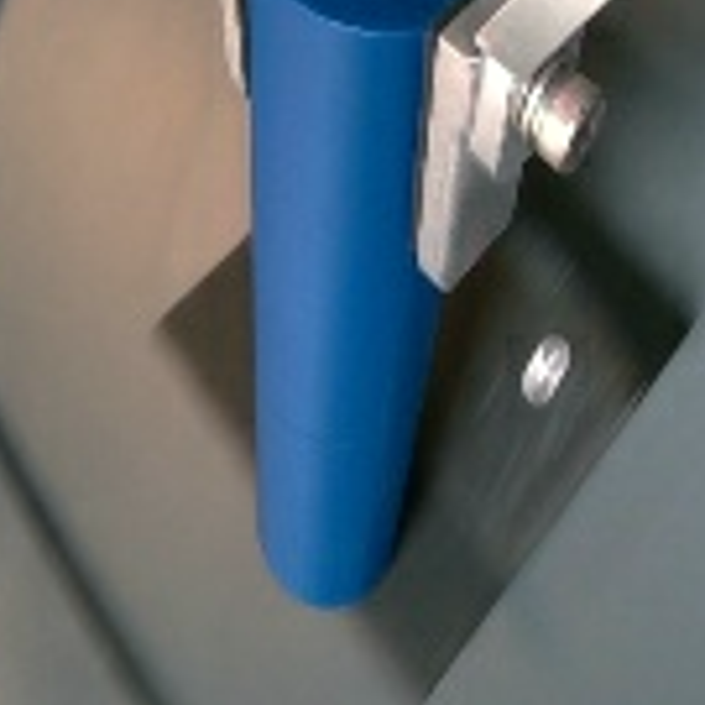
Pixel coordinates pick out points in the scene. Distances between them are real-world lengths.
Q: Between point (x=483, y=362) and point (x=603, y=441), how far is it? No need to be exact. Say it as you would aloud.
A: Four centimetres.
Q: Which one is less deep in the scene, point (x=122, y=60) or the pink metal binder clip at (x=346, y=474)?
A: Can't see any pink metal binder clip.
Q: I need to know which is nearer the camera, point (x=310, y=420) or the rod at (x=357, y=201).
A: The rod at (x=357, y=201).
